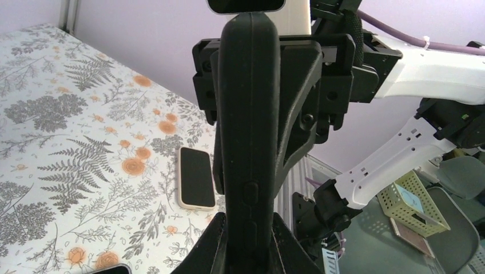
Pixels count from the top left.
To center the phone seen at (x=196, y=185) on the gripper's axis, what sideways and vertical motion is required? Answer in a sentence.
In the gripper frame, pointing the fingers straight at the phone seen at (x=196, y=185) calls for a shift of 10.1 centimeters left and 22.8 centimeters down.
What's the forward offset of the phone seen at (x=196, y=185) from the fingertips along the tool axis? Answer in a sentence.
Only counting the approach direction, the phone seen at (x=196, y=185) is forward of the fingertip plane by 33.5 centimeters.
